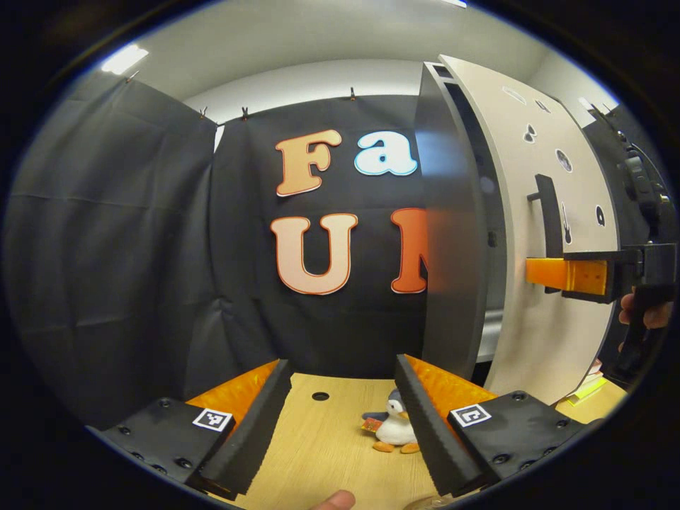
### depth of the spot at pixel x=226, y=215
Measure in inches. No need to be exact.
36 in

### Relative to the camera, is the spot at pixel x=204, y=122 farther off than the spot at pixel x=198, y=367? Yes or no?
Yes

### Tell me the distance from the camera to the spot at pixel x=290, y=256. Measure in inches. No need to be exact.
34 in

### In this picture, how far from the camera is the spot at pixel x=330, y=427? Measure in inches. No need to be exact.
18 in

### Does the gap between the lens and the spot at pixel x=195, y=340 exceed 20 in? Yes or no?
Yes

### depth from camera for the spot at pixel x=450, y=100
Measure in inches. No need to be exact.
11 in

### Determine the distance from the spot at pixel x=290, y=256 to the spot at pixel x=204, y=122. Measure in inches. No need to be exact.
39 in

